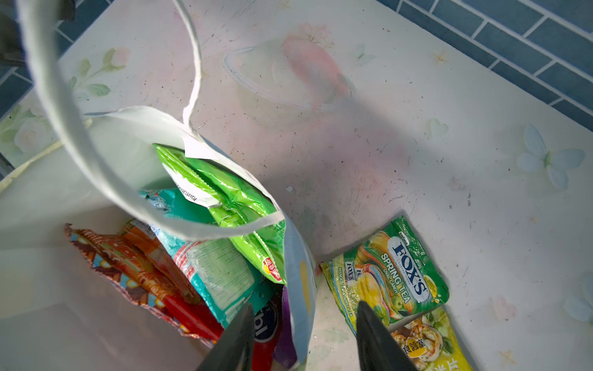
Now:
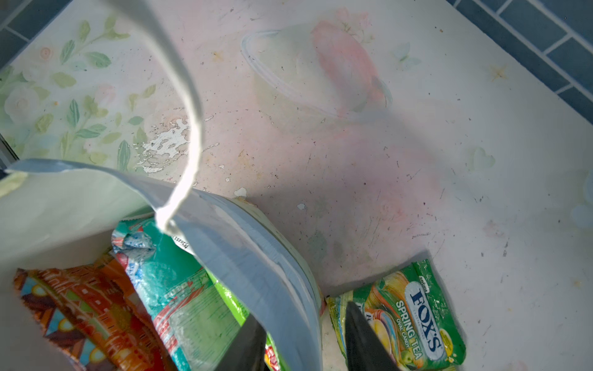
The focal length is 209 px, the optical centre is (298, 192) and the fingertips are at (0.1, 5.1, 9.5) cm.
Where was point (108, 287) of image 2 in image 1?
[132, 247]
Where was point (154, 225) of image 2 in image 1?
[166, 192]
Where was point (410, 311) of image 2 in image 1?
[394, 261]
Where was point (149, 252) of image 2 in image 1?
[164, 210]
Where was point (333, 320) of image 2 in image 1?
[329, 281]
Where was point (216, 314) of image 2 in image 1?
[223, 257]
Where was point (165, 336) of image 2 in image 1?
[184, 267]
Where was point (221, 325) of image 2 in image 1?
[228, 266]
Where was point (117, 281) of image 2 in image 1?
[138, 245]
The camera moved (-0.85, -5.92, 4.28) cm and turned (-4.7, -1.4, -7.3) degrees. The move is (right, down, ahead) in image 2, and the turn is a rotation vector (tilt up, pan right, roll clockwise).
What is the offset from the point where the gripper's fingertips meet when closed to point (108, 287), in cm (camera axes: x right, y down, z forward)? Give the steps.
Same point in image 1: (132, 247)
Lens distortion: small
Corrected for the turn = (132, 247) rotated by (4.7, 1.4, 7.3) degrees = (138, 208)
Shift in y = 208 − 287 = -79 px
Pixels from centre = 208 − 192 = 16 px
Depth = (focal length × move down − pixels from centre × move ahead) / shift = (209 × (-5.92) − 16 × 4.28) / (-79) = (-1237.28 − 68.48) / (-79) = -1305.76 / (-79) = 16.5 cm
Right of the camera ≈ -15.1 cm
Down from the camera ≈ 7.1 cm
From the fingertips = (right, down, depth) − fingertips = (-15.1, 7.1, 16.5) − (0.1, 5.1, 9.5) = (-15.2, 2.0, 7.0) cm
Between the fingers? no
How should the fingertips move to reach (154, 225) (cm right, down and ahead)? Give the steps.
Same point in image 1: (166, 192)
Lens distortion: small
Corrected for the turn = (166, 192) rotated by (4.7, 1.4, 7.3) degrees = (174, 159)
Shift in y = 159 − 225 = -66 px
Pixels from centre = 159 − 192 = -33 px
Depth = (focal length × move down − pixels from centre × move ahead) / shift = (209 × (-5.92) − (-33) × 4.28) / (-66) = (-1237.28 − (-141.24)) / (-66) = -1096.04 / (-66) = 16.6 cm
Right of the camera ≈ -11.5 cm
Down from the camera ≈ 2.5 cm
From the fingertips = (right, down, depth) − fingertips = (-11.5, 2.5, 16.6) − (0.1, 5.1, 9.5) = (-11.6, -2.6, 7.1) cm
Between the fingers? no
